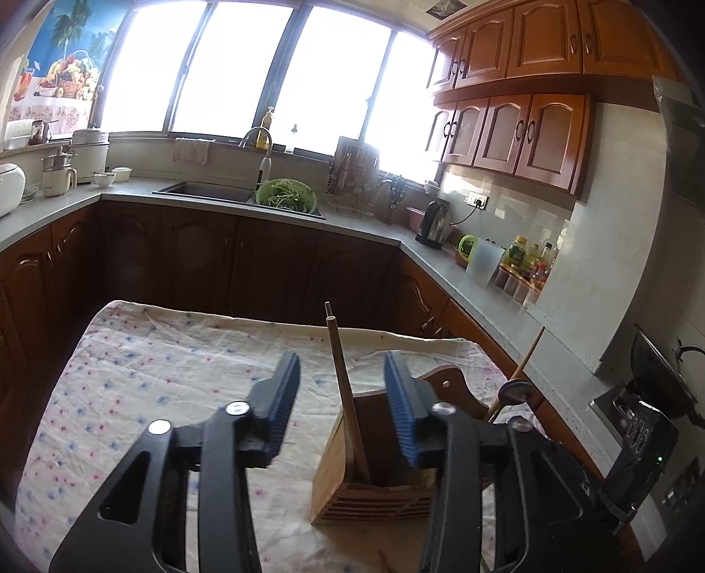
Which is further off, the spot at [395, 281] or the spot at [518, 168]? The spot at [395, 281]
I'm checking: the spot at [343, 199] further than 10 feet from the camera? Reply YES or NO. NO
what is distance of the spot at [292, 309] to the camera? 4.2 feet
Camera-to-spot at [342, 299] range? 4.3 feet
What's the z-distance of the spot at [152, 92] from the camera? 3.8 feet
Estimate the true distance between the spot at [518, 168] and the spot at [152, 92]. 7.2 feet
